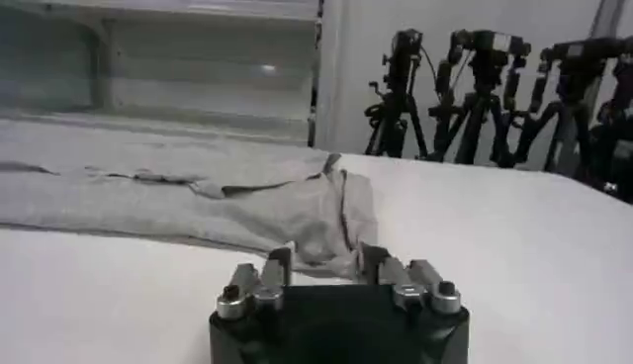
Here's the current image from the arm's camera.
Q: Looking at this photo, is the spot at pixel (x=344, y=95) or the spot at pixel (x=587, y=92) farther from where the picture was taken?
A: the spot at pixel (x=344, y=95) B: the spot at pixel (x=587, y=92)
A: A
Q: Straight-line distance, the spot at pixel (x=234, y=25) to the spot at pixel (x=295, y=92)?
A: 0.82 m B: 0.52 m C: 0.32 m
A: C
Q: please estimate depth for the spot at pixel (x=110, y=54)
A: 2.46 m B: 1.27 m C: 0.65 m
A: B
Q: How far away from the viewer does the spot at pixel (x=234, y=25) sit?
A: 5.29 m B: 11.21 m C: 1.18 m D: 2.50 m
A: C
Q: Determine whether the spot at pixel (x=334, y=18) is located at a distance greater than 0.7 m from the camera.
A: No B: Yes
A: B
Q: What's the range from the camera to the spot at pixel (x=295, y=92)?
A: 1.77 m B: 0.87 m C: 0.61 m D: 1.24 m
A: D
